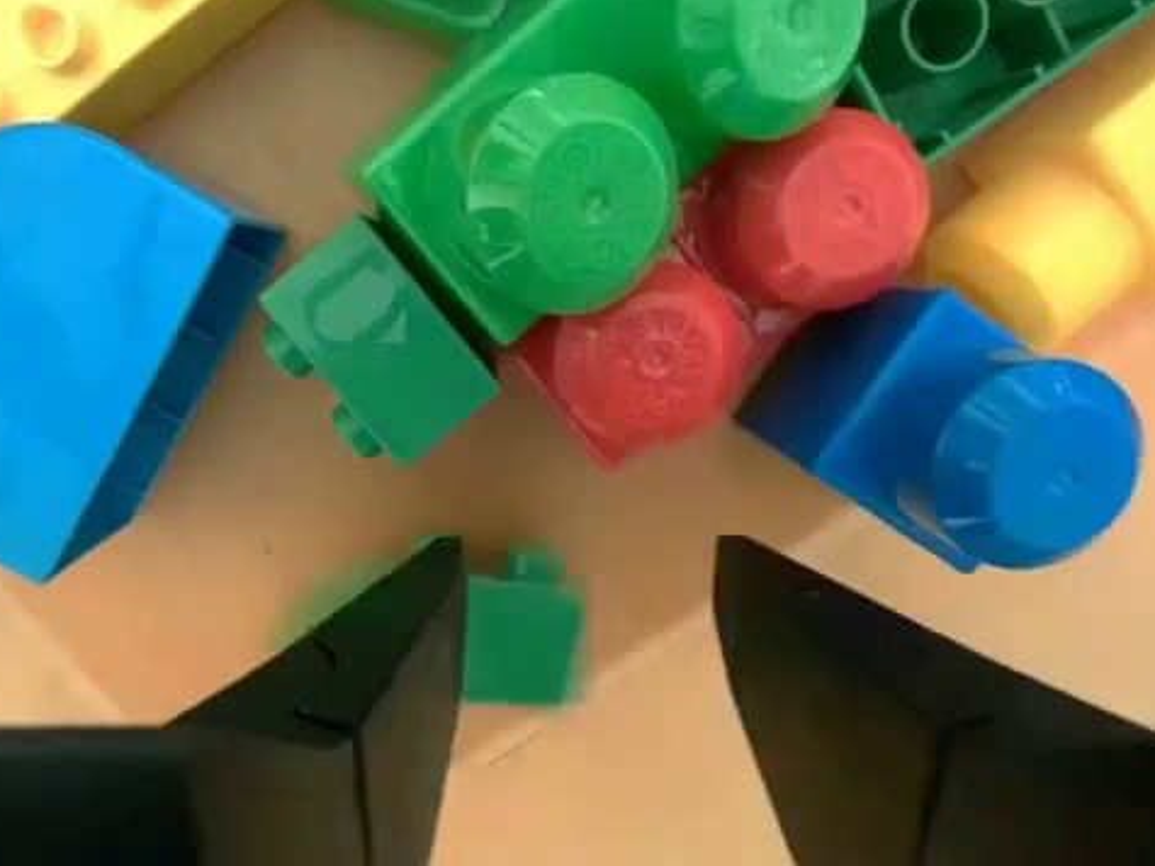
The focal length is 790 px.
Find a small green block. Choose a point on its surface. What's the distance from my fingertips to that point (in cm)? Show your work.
Where the fingertips would meet: pixel (588, 569), depth ≈ 10.9 cm
Small green block: pixel (521, 640), depth ≈ 13.7 cm
Forward = object depth - fingertip depth = 13.7 - 10.9 = 2.8 cm
Right of the fingertips ≈ -0.9 cm
Down from the fingertips ≈ 1.7 cm
Straight-line distance = sqrt(forward^2 + right^2 + down^2) = sqrt(2.8^2 + (-0.9)^2 + 1.7^2) = 3.4 cm
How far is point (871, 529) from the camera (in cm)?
15.3
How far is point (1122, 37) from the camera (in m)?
0.12
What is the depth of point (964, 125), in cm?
11.6
